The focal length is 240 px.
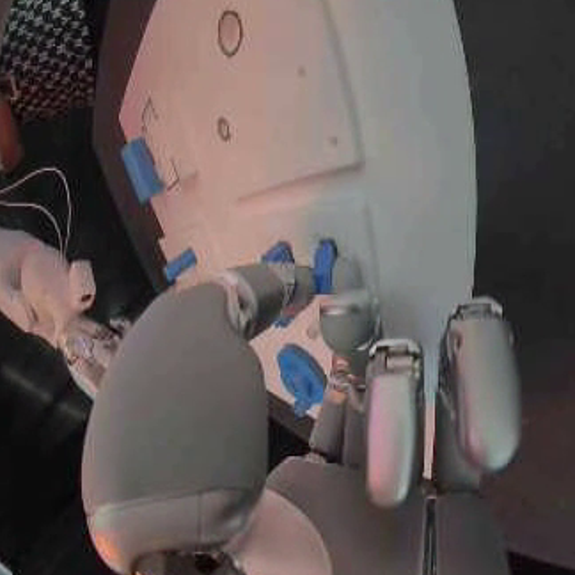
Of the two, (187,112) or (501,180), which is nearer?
(501,180)

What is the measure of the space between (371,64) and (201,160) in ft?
0.48

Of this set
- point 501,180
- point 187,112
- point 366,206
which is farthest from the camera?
point 187,112

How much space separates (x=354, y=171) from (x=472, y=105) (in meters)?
0.06

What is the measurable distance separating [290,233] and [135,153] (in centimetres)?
22.6

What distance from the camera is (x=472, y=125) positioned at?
0.07 meters

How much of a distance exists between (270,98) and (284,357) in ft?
0.57

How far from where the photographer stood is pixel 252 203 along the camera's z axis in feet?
0.58

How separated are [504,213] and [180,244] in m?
0.33

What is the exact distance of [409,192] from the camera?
102 mm

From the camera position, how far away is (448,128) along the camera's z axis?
0.08 metres

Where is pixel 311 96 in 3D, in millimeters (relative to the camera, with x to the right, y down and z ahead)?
(11, -75, 105)

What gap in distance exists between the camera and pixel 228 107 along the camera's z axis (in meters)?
0.14

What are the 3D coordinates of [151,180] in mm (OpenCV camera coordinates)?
(-164, -108, 260)

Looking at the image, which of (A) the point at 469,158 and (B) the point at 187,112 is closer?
(A) the point at 469,158

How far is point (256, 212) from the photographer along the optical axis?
0.18 m

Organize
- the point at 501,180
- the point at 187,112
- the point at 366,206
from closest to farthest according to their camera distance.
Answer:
the point at 501,180 < the point at 366,206 < the point at 187,112

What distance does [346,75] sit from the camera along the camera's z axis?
0.10 metres

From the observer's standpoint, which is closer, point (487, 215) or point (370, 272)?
point (487, 215)

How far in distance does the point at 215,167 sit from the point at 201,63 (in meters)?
0.07

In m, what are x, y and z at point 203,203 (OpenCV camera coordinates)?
(-0.082, -0.067, 0.224)

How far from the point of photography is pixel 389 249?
0.12 metres

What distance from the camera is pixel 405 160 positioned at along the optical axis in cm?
9.7
